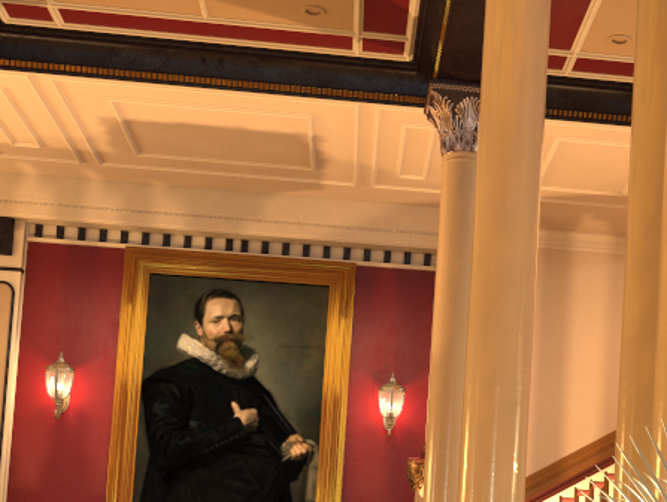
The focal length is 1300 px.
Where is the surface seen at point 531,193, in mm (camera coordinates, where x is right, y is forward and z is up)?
(1024, 6883, 302)

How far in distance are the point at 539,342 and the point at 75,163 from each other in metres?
5.42

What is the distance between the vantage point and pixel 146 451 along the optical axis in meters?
14.6

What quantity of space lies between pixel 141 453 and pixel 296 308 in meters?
2.33

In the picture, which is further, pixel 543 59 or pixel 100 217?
pixel 100 217

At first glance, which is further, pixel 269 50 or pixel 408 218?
pixel 408 218

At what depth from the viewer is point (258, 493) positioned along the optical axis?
1444 centimetres

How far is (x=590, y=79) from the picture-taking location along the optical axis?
10714 millimetres

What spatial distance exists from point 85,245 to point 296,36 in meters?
5.47

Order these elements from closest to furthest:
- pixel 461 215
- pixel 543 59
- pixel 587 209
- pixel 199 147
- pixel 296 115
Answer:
pixel 543 59, pixel 461 215, pixel 296 115, pixel 199 147, pixel 587 209

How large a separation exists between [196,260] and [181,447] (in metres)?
2.08

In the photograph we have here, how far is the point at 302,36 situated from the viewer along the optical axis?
34.6 ft

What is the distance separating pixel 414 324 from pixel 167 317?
107 inches

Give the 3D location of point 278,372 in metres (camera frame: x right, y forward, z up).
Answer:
(-0.61, 14.79, -1.36)

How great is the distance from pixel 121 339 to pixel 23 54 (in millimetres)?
4661

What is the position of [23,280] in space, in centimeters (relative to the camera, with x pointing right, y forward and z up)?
(-337, 1508, -38)

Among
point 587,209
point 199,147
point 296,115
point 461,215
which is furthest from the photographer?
point 587,209

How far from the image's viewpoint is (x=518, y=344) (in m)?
6.66

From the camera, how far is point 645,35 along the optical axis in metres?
7.14

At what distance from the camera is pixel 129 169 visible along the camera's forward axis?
571 inches

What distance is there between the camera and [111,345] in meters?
14.9

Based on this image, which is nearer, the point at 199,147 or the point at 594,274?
the point at 199,147

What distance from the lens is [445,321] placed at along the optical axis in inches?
391
